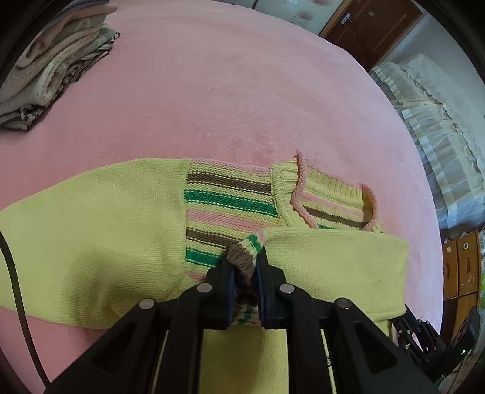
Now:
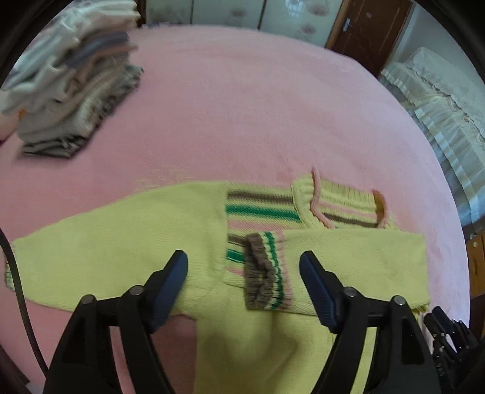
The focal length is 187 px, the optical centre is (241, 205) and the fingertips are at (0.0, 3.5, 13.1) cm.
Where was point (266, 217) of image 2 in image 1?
[236, 209]
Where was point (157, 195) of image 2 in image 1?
[103, 173]
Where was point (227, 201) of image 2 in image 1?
[187, 184]
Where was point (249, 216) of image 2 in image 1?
[214, 206]
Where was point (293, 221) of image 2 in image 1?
[269, 216]
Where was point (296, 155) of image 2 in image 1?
[278, 135]
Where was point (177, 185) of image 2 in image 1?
[127, 162]
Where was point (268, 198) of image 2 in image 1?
[239, 184]
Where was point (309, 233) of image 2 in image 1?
[289, 233]
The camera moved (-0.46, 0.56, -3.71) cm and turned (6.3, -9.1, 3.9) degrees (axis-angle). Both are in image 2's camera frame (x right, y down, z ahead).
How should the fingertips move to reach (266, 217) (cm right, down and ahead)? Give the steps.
Same point in image 1: (236, 209)
Lens distortion: small
With the camera's turn undone = (236, 209) rotated by (-6.3, 9.1, -3.9) degrees = (267, 229)
Parallax in y = 229 - 217 = 12 px
Pixels from centre = 229 - 205 = 24 px
Depth = (focal length * move down - pixels from centre * move ahead) / parallax = (187 * 0.56 - 24 * (-3.71)) / 12 = (104.72 - (-89.04)) / 12 = 193.76 / 12 = 16.1 cm
Right of the camera = (x - centre x) * depth / focal length = (266 - 241) * 16.1 / 187 = 2.2 cm
Down from the camera = (y - centre y) * depth / focal length = (217 - 205) * 16.1 / 187 = 1.0 cm
From the fingertips = (right, down, depth) - fingertips = (2.2, 1.0, 16.1) - (0.0, 3.5, 13.1) = (2.2, -2.5, 3.0) cm
Would the fingertips close on that exact spot? no
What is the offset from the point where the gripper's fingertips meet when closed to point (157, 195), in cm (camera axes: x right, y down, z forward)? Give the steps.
Same point in image 1: (103, 173)
Lens distortion: too large to triangulate
Estimated depth ≈ 16.2 cm
Right of the camera ≈ -7.8 cm
Down from the camera ≈ -0.9 cm
From the fingertips = (right, down, depth) - fingertips = (-7.8, -0.9, 16.2) - (0.0, 3.5, 13.1) = (-7.8, -4.4, 3.1) cm
Would the fingertips close on that exact spot? no
